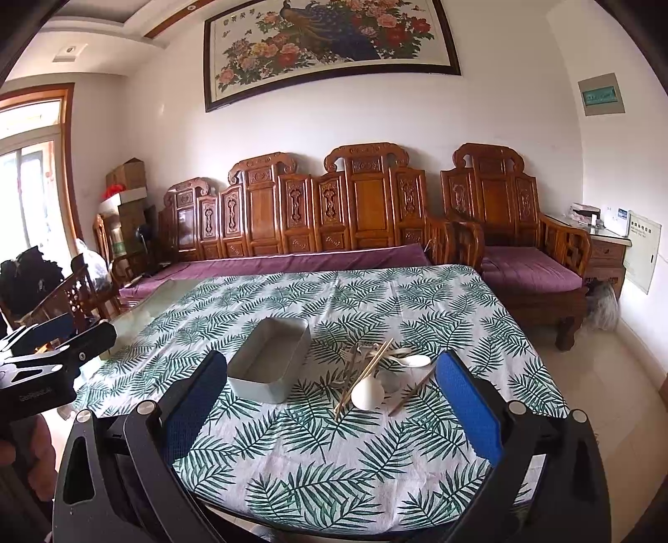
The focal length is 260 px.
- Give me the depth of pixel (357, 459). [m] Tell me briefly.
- Pixel (357, 459) lies at roughly 0.296 meters from the camera.
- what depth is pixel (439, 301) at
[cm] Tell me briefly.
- The z-distance from the camera to pixel (439, 301) is 66.0 centimeters.
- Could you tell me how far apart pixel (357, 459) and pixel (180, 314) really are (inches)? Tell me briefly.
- A straight line from pixel (357, 459) to pixel (180, 314) would be 28.8 inches long.
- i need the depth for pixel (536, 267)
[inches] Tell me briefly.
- From the viewpoint of this photo, pixel (536, 267) is 37.5 inches away.
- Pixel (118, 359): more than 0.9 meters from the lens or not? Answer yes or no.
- No.
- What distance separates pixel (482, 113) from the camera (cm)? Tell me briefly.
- The distance between the lens and pixel (482, 113) is 116.1 centimeters.
